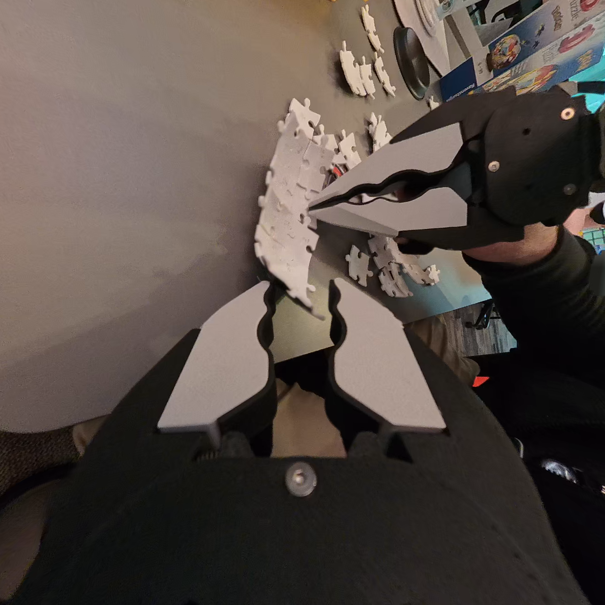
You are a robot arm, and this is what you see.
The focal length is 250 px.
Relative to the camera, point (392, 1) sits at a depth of 34.1cm.
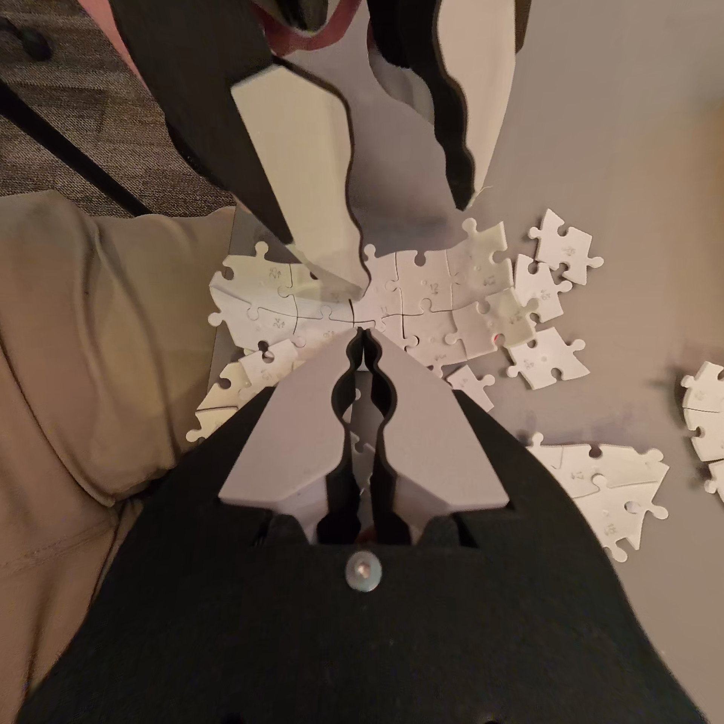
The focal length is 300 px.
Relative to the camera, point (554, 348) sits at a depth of 15.1cm.
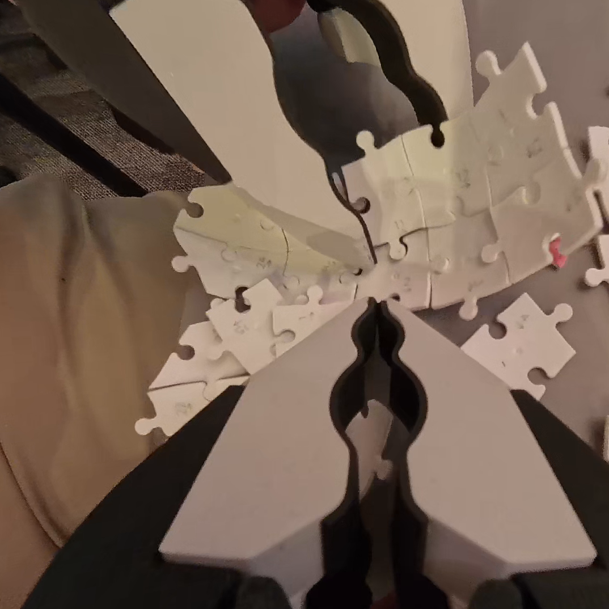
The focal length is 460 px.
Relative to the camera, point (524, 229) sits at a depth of 12.1cm.
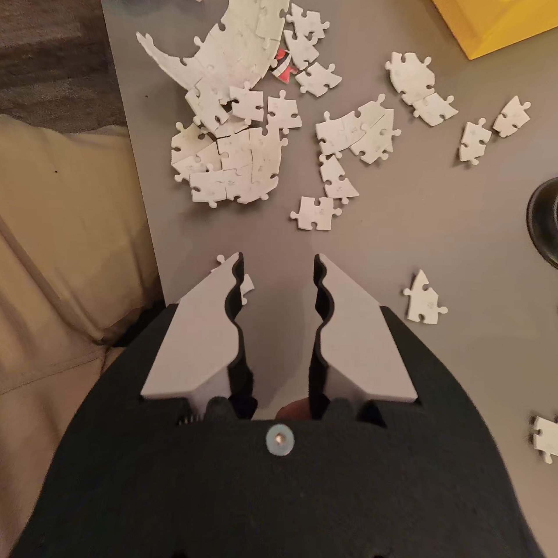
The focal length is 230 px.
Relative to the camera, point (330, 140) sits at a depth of 19.9cm.
